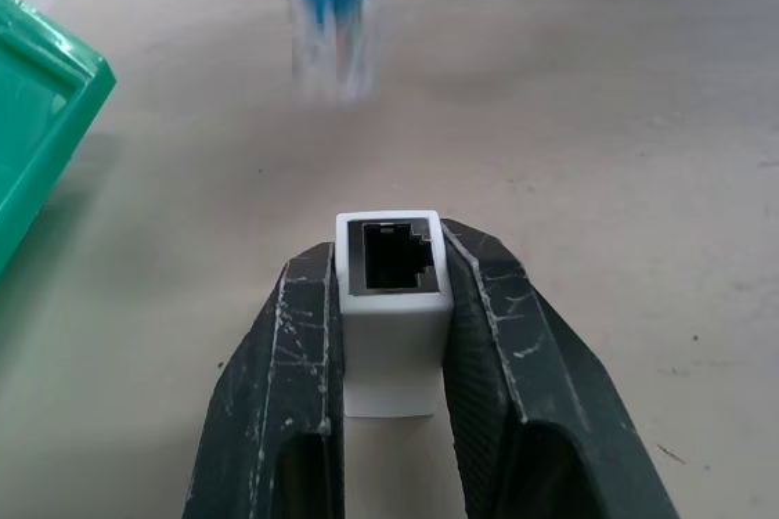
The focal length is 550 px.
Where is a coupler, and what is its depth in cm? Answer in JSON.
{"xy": [392, 307], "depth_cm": 8.0}
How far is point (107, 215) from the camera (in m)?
0.138
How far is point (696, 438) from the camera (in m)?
0.084
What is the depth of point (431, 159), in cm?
13.7
